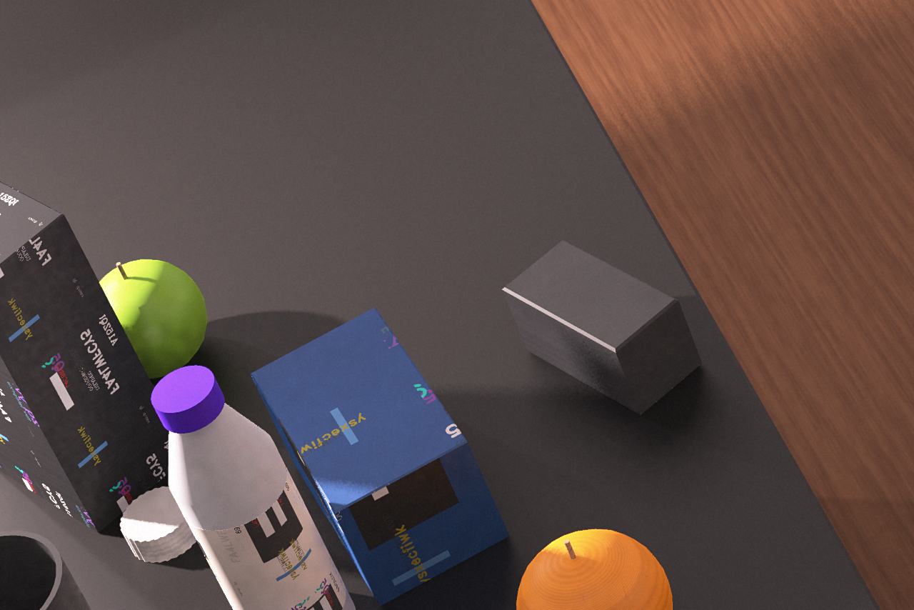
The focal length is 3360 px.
I want the one farther from the camera, the box near [380, 456] or the surface at [93, 258].
Answer: surface at [93, 258]
Could you estimate how far the block near [603, 326] is from the camera? (in metres) Digits only.
Answer: 1.61
Estimate the camera's range to the surface at [271, 548]. (in metres) Digits only.
Answer: 1.52
Compare the depth of the bottle near [243, 502] and the surface at [608, 91]; which is closer to the camera?
Answer: bottle near [243, 502]
What's the distance to the cap near [156, 526] from the camera position? (in metres) Digits only.
Answer: 1.65
